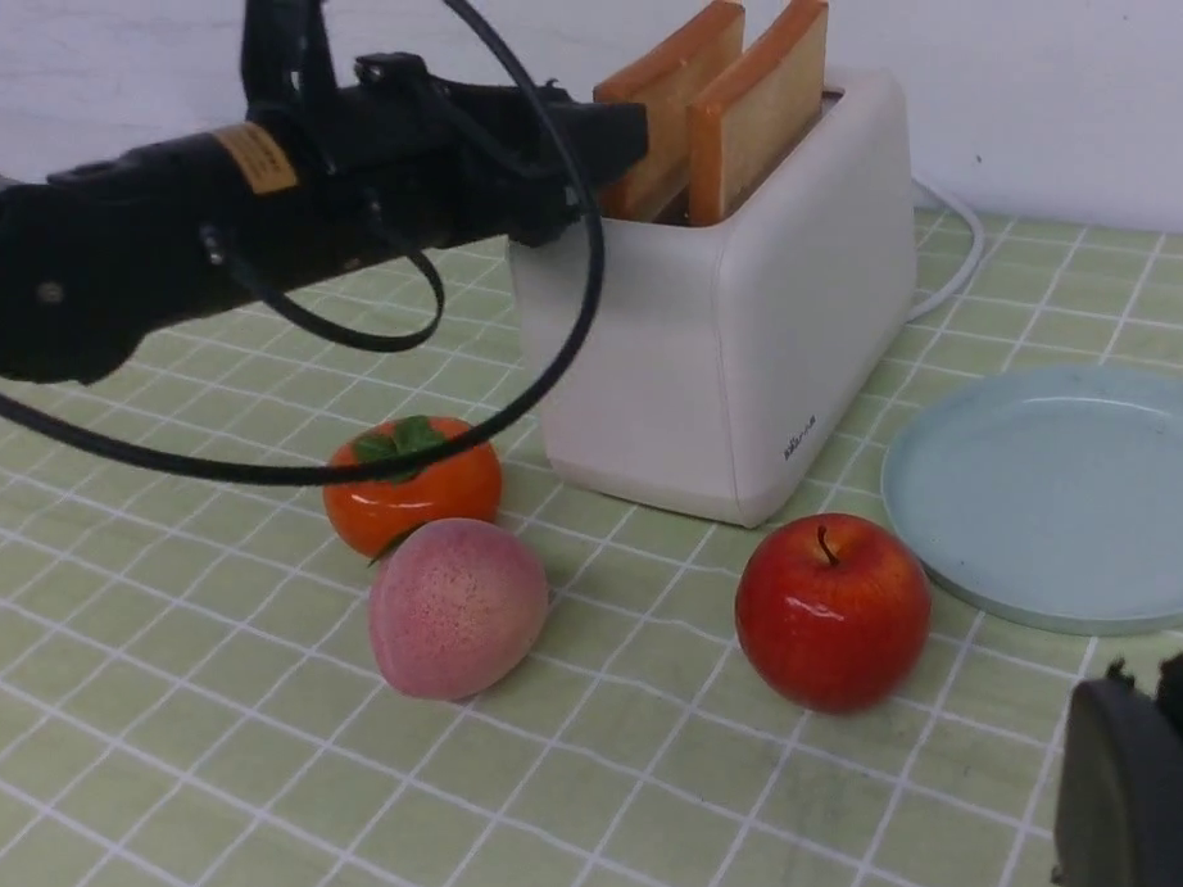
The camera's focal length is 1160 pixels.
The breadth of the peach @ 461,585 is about 77 mm.
